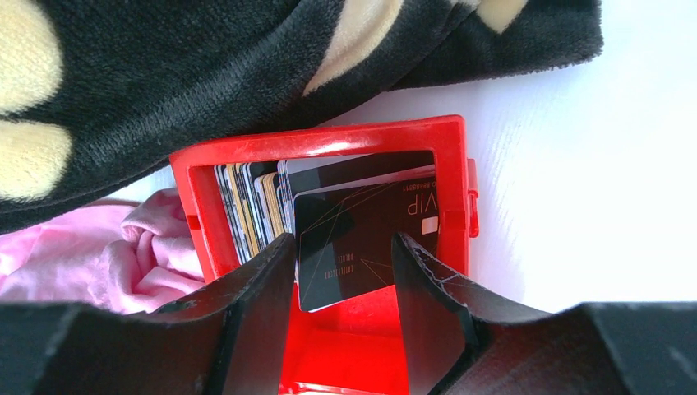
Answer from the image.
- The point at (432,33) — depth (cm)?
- Roughly 15.2 centimeters from the viewpoint.
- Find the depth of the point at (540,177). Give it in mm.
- I'd estimate 182 millimeters.
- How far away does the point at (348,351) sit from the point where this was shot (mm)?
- About 245 millimeters from the camera.
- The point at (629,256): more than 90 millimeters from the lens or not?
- Yes
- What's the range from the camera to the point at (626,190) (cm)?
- Approximately 17.3 centimeters.
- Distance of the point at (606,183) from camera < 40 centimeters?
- Yes
